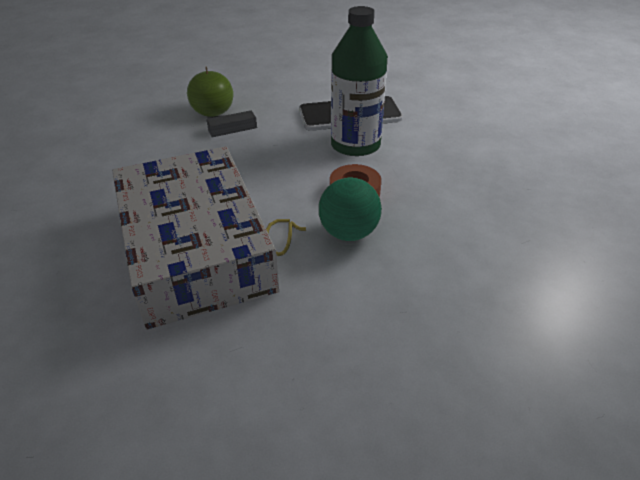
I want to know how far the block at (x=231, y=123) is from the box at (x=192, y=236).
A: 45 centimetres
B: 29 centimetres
B
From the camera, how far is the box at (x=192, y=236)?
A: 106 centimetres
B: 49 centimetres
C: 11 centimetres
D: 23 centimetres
B
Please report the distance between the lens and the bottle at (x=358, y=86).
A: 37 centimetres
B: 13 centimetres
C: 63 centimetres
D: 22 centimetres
C
